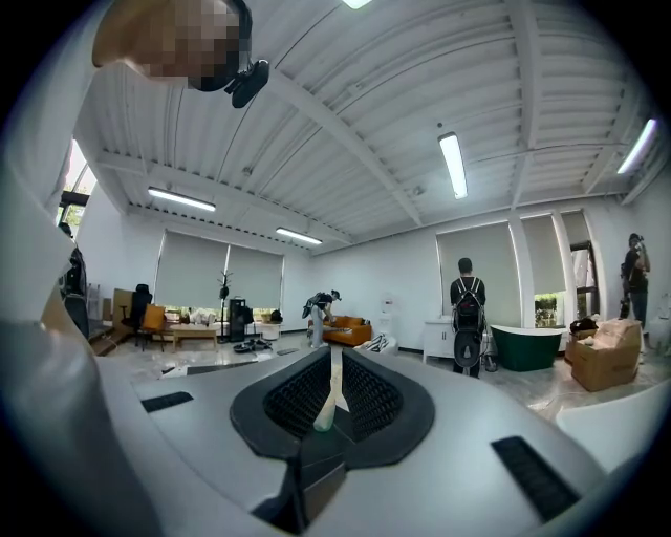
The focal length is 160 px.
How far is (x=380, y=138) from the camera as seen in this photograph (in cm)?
141.1

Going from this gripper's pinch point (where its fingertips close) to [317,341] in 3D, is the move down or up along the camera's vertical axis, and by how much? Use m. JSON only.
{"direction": "down", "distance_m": 1.570}

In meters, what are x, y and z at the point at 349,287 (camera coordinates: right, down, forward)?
(0.283, 0.513, 4.182)

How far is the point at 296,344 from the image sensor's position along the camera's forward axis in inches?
133.95

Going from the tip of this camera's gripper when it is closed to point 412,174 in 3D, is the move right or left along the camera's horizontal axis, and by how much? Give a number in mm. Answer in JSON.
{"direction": "right", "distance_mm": 1032}

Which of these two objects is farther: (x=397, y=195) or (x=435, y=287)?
(x=435, y=287)

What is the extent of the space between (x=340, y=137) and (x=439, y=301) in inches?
123.65

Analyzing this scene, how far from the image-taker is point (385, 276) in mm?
3598

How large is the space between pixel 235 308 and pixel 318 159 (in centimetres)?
349.4

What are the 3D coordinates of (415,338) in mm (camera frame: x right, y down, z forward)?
(1580, 1435, 2916)

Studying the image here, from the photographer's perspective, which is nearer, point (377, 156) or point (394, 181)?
point (377, 156)

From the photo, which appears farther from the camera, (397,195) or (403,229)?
(403,229)

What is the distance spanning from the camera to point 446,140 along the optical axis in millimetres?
1017

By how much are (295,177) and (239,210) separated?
5.143 feet

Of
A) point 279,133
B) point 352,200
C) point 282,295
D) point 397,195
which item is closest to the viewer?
point 279,133

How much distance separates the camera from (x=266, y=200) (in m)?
2.503

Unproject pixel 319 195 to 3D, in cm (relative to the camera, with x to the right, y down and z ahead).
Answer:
(-33.0, -121.8, 247.3)

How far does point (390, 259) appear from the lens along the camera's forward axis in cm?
358.5

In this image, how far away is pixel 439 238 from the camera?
9.745 feet

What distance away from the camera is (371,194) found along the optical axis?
2.413 m

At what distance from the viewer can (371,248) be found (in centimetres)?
393.9

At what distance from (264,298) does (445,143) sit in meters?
4.827

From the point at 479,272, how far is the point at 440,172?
1972 millimetres

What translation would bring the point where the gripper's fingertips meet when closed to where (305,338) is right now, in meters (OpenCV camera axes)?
(-0.883, 1.797, 3.841)

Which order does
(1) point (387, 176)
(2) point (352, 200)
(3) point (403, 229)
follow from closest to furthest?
(1) point (387, 176)
(2) point (352, 200)
(3) point (403, 229)

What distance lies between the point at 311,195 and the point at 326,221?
38.22 inches

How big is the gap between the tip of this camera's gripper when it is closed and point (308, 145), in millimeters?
2049
